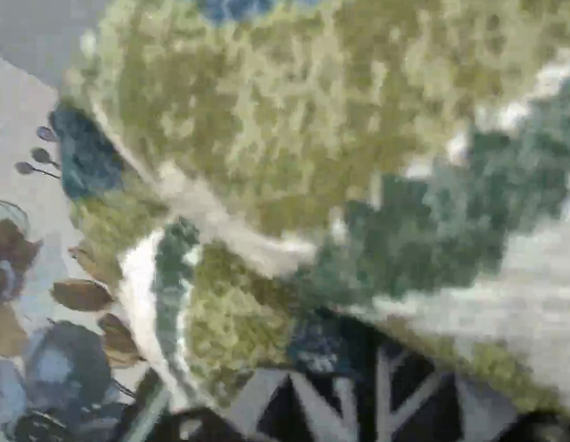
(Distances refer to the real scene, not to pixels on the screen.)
Going straight from the spot at pixel (40, 101) to the spot at pixel (60, 58) covers 13.6 cm.
Depth-wise, of the spot at pixel (32, 369) and the spot at pixel (60, 58), the nearer is the spot at pixel (32, 369).
Of the spot at pixel (40, 101) and the spot at pixel (47, 427), nearest the camera position is the spot at pixel (47, 427).
The distance from the camera to the spot at pixel (72, 239) is 102.7 cm.
